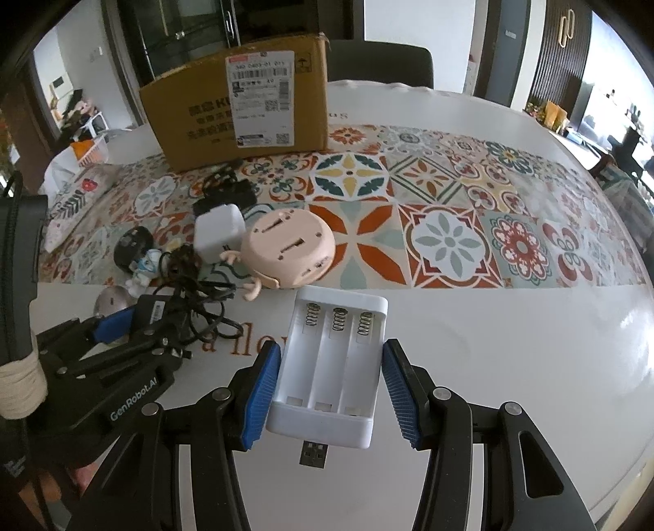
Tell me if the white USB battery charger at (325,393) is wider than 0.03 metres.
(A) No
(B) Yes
B
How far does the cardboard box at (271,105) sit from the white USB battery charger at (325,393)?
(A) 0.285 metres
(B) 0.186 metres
A
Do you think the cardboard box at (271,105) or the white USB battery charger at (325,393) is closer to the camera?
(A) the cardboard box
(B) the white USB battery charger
B
